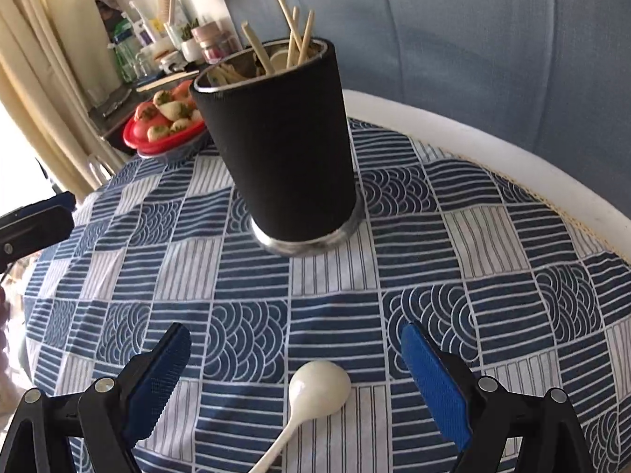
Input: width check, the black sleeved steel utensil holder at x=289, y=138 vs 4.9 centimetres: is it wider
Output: yes
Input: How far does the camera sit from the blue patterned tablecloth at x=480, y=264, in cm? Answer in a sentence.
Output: Relative to the camera, the blue patterned tablecloth at x=480, y=264 sits at a depth of 21.0 centimetres.
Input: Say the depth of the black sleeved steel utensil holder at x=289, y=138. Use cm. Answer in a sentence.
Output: From the lens, the black sleeved steel utensil holder at x=289, y=138 is about 17.3 centimetres away.
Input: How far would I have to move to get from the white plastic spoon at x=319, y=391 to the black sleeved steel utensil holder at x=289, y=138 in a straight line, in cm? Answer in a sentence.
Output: The real-world distance between the white plastic spoon at x=319, y=391 and the black sleeved steel utensil holder at x=289, y=138 is approximately 16.8 centimetres.
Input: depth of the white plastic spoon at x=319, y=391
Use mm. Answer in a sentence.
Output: The depth of the white plastic spoon at x=319, y=391 is 178 millimetres.
